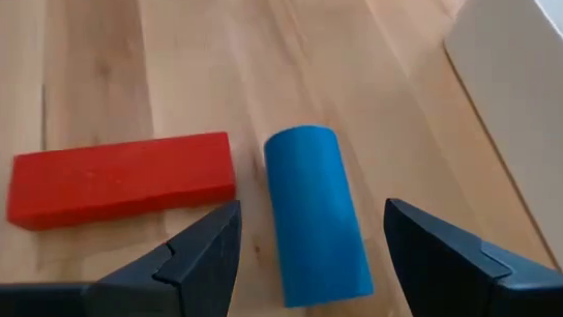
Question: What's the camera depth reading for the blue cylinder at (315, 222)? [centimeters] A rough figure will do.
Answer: 11cm

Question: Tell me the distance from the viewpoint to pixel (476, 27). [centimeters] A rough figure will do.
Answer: 18cm

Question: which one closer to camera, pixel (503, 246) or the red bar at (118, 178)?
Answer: the red bar at (118, 178)

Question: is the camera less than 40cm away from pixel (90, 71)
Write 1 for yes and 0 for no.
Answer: 1

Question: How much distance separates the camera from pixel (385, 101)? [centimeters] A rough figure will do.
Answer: 18cm

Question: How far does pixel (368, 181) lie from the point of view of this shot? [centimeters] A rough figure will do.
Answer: 16cm

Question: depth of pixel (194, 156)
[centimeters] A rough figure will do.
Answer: 13cm

